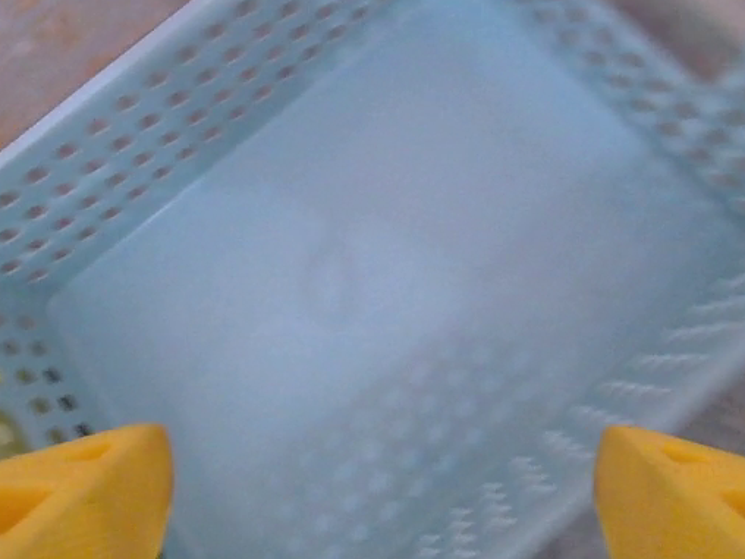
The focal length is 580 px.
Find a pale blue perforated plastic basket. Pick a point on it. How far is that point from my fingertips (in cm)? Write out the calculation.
Where the fingertips would meet: pixel (385, 453), depth: about 9.3 cm
Pale blue perforated plastic basket: pixel (398, 223), depth: about 26.4 cm
Forward = object depth - fingertip depth = 26.4 - 9.3 = 17.1 cm
Right of the fingertips: about 0.7 cm
Down from the fingertips: about -4.1 cm
Straight-line distance = sqrt(forward^2 + right^2 + down^2) = sqrt(17.1^2 + 0.7^2 + (-4.1)^2) = 17.6 cm
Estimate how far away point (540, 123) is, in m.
0.266
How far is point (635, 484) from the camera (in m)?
0.081
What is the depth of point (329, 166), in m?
0.276
